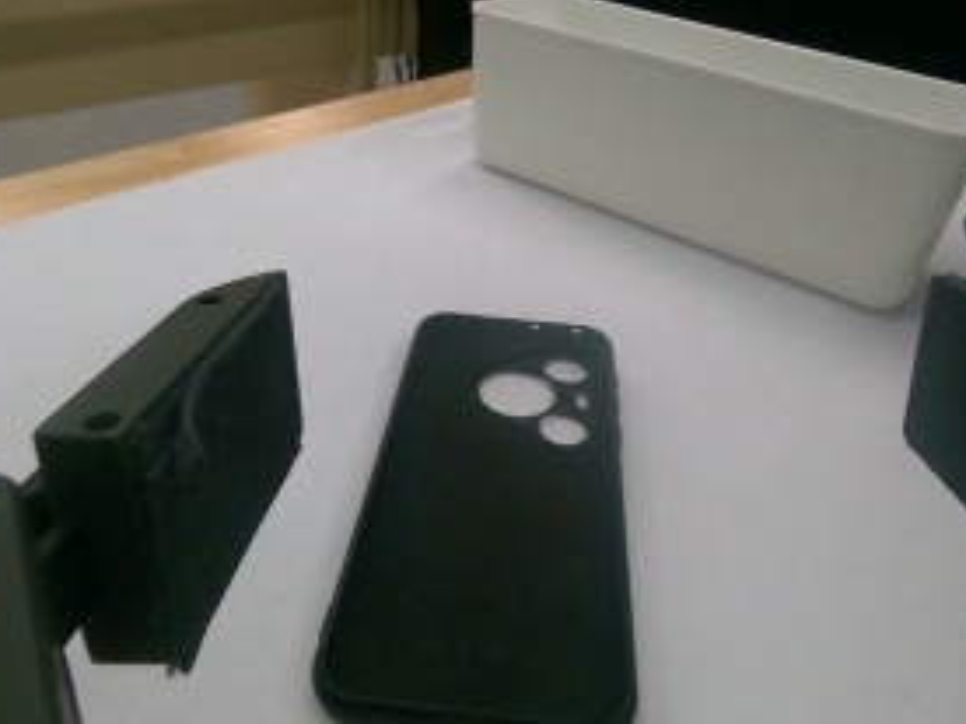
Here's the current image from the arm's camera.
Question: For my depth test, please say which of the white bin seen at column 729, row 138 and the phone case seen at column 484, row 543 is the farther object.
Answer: white bin

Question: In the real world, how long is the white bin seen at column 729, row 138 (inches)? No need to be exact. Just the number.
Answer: 10

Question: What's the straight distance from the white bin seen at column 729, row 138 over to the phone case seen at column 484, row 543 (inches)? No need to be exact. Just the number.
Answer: 9

